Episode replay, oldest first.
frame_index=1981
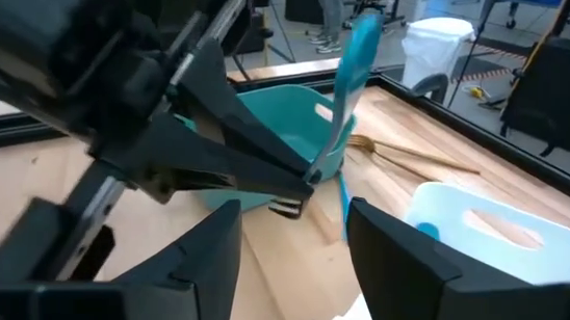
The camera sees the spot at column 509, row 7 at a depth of 173.0 in.
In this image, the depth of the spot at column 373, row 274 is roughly 3.5 in.
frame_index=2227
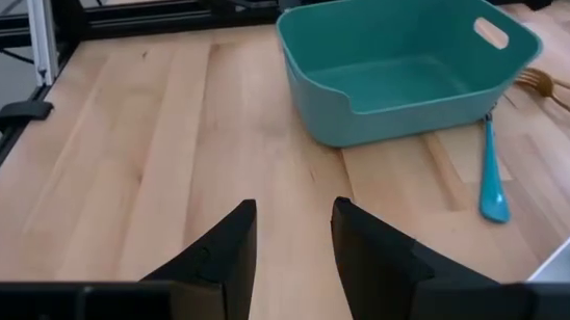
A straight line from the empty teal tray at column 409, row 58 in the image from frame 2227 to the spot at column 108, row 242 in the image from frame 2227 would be 14.4 in long.
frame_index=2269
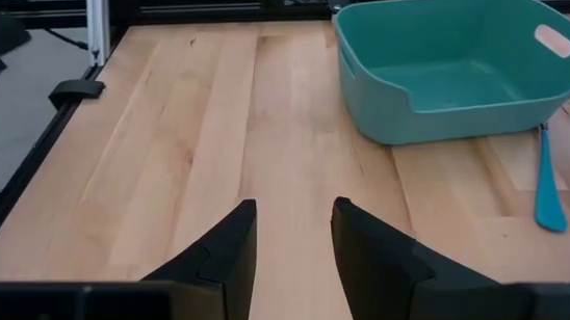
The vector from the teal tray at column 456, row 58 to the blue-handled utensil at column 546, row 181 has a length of 6.8 in.
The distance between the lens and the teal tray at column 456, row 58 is 15.6 in.
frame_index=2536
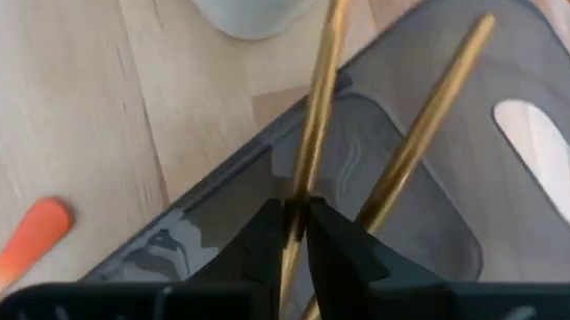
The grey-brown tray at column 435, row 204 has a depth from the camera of 6.7 in.
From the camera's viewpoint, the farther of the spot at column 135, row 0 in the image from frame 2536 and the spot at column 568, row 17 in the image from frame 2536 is the spot at column 568, row 17 in the image from frame 2536.
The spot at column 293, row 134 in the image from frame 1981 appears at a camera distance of 19.7 in.
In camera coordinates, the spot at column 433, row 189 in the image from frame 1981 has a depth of 12.0 in.
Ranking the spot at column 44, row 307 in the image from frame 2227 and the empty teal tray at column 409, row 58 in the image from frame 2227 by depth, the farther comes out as the empty teal tray at column 409, row 58 in the image from frame 2227.
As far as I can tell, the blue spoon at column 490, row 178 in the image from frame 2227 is 11.3 in from the camera.
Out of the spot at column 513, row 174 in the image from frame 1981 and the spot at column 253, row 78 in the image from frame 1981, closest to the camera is the spot at column 513, row 174 in the image from frame 1981.
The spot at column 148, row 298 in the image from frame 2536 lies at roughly 1.4 in from the camera.
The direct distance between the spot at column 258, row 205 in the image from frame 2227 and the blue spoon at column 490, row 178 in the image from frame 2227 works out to 7.6 in.
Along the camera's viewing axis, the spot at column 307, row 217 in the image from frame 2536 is 4.1 in out.
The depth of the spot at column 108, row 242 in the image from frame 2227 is 10.1 in.
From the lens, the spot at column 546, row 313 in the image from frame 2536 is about 1.5 in away.
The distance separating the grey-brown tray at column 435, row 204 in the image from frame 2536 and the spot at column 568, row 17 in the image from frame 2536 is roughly 4.8 in.
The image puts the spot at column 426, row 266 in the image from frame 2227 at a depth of 2.6 in.
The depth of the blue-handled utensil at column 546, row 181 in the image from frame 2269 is 11.4 in.
